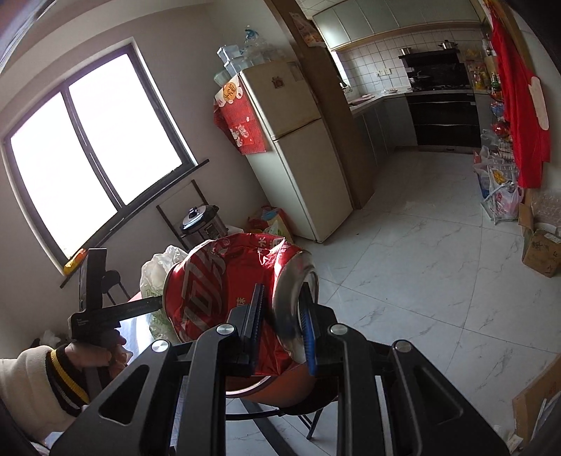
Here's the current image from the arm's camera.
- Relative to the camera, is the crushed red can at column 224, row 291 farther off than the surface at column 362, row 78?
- No
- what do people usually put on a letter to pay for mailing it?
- a postage stamp
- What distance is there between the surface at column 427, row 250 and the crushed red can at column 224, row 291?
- 1.41 m
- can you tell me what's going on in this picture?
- a tilted indoor view shows black gripper fingers by a shiny red, white and silver object, with a person's hand at the left and a kitchen area behind.
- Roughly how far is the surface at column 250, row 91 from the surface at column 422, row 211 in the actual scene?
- 1.52 m
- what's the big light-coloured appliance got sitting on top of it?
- clear plastic containers
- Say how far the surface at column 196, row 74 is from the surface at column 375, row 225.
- 1.93 m
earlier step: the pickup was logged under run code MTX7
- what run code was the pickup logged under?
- the pickup was logged under run code MTX7.
